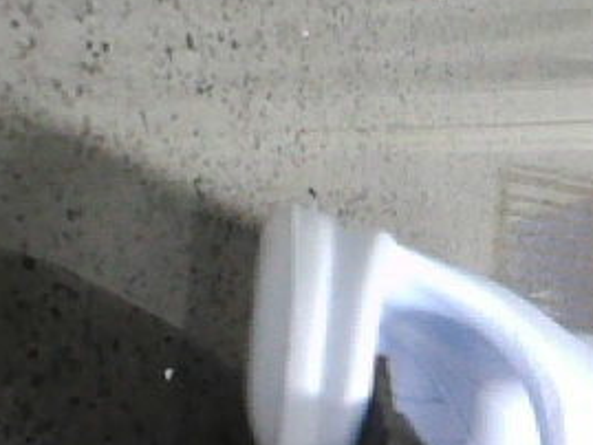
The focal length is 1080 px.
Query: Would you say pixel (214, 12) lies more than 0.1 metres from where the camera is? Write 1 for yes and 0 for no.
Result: 1
